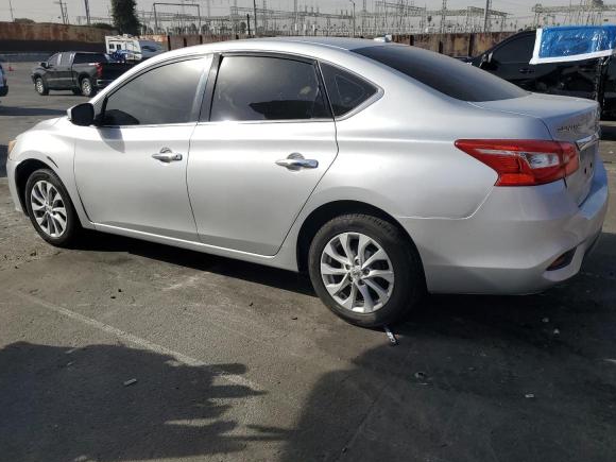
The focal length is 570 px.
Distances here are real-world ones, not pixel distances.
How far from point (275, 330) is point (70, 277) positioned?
1.90 meters

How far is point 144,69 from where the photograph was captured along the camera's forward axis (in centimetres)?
425

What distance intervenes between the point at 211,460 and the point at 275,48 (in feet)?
8.33

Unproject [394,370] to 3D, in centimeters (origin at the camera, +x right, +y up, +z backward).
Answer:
(47, -75, -304)

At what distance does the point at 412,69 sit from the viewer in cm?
346

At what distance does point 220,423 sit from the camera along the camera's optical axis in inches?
104

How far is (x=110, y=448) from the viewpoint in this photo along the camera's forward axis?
247cm

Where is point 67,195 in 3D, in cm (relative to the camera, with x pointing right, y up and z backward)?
(-201, 29, -475)

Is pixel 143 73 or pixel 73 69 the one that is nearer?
pixel 143 73

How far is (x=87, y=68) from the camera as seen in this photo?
70.2 ft

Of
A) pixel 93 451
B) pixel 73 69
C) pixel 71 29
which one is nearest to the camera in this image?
pixel 93 451

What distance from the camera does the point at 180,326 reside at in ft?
11.8

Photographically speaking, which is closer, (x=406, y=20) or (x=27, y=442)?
(x=27, y=442)

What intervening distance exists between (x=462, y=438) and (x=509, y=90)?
2.39 metres

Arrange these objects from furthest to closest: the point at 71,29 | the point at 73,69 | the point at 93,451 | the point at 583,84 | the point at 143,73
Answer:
the point at 71,29, the point at 73,69, the point at 583,84, the point at 143,73, the point at 93,451

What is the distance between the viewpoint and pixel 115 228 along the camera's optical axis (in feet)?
14.8

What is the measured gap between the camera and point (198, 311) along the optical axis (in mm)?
3794

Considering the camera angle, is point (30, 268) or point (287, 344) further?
point (30, 268)

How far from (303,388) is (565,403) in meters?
1.28

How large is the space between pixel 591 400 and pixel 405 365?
3.02 feet

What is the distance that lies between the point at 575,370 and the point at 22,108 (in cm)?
1850

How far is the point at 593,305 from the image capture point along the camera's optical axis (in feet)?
12.3

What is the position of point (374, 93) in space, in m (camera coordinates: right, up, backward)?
(0.39, 0.80, -3.29)
